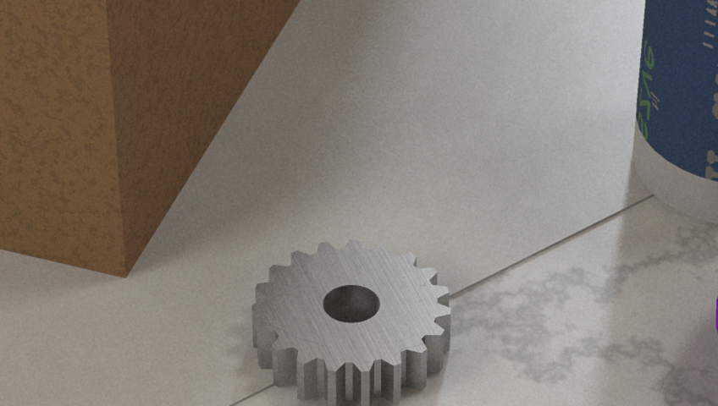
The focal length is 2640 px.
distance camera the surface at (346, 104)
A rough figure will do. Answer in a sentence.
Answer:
The depth is 31 in.
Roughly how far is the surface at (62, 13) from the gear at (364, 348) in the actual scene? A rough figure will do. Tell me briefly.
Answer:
Around 5 in, point to point.
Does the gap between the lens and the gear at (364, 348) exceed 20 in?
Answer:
Yes
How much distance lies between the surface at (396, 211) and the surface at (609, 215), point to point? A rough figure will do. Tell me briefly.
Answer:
Around 2 in, point to point.
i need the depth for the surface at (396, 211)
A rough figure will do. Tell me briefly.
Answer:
Roughly 29 in.
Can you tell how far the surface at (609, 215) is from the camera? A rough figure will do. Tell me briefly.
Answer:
Approximately 29 in.
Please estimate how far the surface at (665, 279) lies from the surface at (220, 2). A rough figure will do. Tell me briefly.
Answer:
Close to 6 in.
